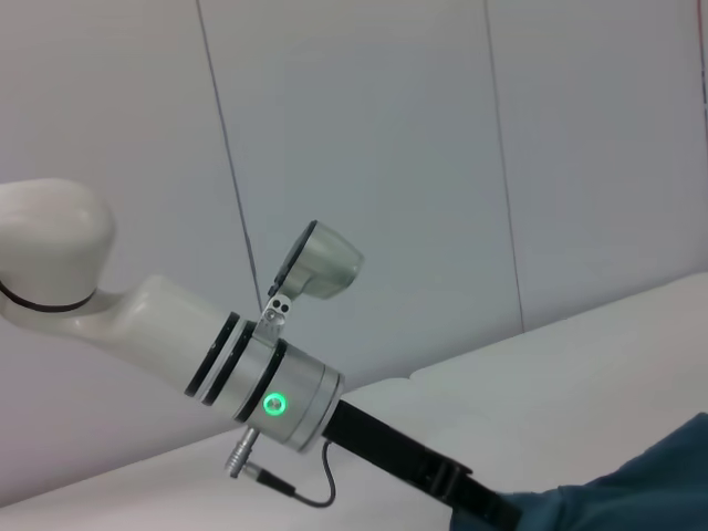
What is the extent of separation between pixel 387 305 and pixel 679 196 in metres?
0.517

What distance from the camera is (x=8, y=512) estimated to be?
0.688m

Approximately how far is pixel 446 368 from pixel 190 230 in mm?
369

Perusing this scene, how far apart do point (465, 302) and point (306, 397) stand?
524 millimetres

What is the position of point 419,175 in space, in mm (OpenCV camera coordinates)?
(76, -119, 864)

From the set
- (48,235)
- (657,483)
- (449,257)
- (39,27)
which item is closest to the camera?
(48,235)

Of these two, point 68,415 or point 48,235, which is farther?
point 68,415

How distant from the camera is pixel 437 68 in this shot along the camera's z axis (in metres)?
0.850

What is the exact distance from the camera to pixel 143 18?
708 millimetres

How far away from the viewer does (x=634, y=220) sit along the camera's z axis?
1.021 metres

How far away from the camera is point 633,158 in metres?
1.000

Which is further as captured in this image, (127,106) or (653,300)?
(653,300)

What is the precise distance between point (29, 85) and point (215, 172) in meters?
0.200

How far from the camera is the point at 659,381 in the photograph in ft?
2.413

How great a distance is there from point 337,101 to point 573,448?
0.466m

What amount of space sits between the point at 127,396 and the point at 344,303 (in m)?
0.277

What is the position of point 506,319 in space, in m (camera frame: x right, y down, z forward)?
(0.207, 0.074, 0.957)

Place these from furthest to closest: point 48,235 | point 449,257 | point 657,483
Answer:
point 449,257 → point 657,483 → point 48,235

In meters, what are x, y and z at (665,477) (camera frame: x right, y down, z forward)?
(0.242, 0.167, 0.538)

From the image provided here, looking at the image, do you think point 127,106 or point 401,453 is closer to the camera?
point 401,453

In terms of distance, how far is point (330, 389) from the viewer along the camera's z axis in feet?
1.442

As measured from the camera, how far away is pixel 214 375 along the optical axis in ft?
1.377

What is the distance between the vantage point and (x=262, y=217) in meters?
0.790
